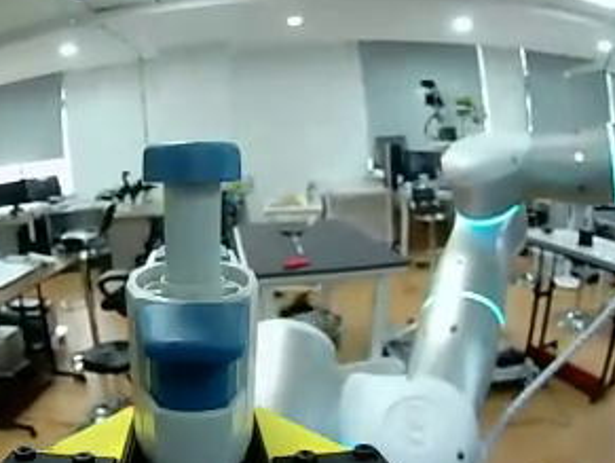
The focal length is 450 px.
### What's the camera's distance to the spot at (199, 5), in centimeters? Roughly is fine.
I'd say 334 cm.

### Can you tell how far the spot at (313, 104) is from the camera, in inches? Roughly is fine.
I'd say 207 in.

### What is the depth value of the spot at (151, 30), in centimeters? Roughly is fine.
Somewhere near 388 cm.

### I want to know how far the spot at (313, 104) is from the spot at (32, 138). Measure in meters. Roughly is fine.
Around 3.65 m.

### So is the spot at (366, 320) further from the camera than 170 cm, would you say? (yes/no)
Yes.

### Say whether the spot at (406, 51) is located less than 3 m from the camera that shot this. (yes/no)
No.

